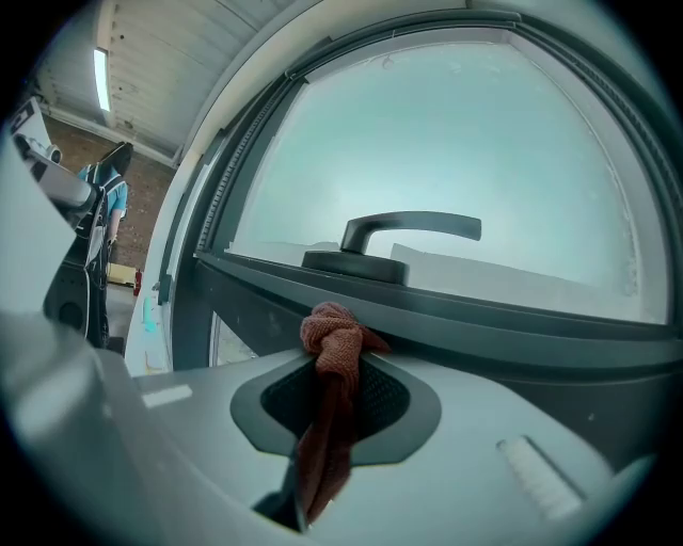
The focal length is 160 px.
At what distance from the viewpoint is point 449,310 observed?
8.5 centimetres

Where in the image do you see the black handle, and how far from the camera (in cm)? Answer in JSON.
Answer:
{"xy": [427, 222], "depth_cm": 11.9}

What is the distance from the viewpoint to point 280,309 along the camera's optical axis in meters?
0.148

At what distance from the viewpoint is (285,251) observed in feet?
0.851

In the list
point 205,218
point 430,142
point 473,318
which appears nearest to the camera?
point 473,318

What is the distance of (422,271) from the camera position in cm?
15.3

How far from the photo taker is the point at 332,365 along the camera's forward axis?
3.05 inches

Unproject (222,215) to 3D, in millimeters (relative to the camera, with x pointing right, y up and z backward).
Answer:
(-310, 137, -353)

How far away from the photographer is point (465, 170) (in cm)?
14.3

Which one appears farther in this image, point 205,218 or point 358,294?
point 205,218

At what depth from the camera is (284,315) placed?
0.144 meters

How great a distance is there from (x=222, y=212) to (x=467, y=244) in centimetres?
50.3

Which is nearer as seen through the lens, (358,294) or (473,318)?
(473,318)

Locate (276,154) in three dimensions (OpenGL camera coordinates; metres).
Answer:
(-0.181, 0.321, -0.378)

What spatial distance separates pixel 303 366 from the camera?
0.072 metres

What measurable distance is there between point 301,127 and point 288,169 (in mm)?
163

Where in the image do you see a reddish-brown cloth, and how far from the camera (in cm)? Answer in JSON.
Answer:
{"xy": [331, 352], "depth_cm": 8.2}

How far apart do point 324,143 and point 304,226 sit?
0.189 meters

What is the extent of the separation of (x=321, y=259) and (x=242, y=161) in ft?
1.444
